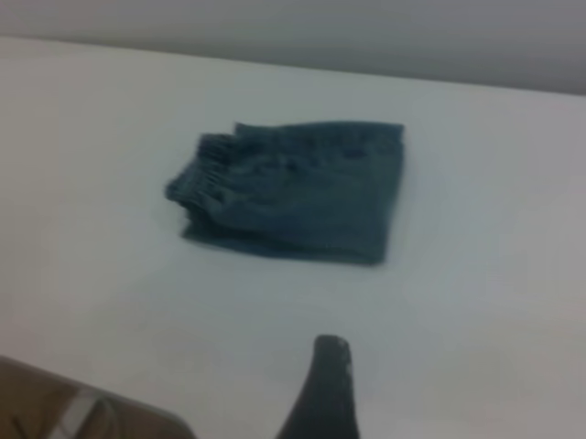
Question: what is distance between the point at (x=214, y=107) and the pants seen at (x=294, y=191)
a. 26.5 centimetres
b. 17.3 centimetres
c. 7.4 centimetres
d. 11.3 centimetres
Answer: a

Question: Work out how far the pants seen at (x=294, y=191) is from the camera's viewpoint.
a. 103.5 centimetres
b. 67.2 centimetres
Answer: b

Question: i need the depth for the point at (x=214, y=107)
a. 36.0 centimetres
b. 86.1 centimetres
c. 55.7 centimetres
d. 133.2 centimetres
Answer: b

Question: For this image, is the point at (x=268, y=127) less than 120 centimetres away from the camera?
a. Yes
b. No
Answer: a

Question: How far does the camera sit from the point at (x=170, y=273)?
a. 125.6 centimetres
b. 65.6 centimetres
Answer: b

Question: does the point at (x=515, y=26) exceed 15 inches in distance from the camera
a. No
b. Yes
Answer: b

